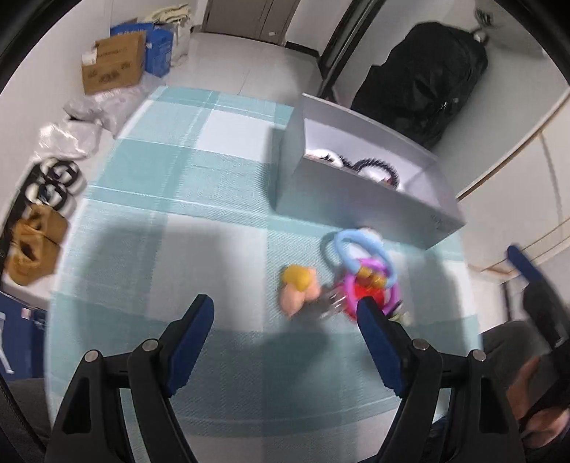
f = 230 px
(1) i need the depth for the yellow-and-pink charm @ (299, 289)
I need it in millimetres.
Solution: 133 millimetres
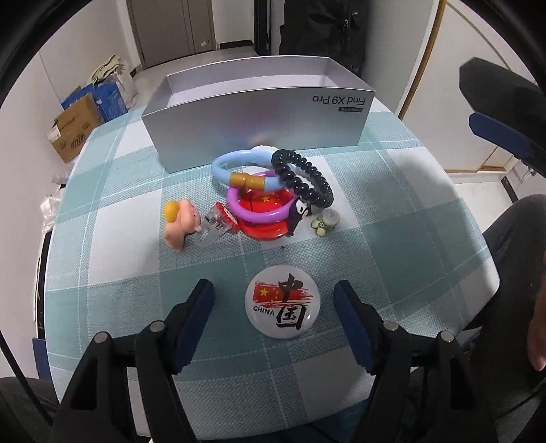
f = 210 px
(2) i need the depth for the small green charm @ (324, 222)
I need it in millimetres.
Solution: 132 millimetres
